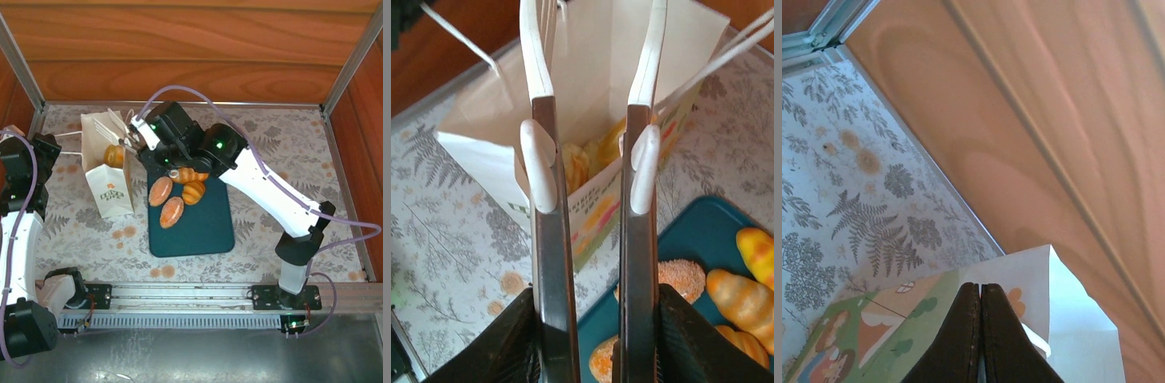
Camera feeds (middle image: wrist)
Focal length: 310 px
The lateral offset of the sugared roll near 685,277 from the gripper fingertips is 10.9 cm to the right.
The range from the camera to the sugared roll near 685,277 is 36.9 cm.
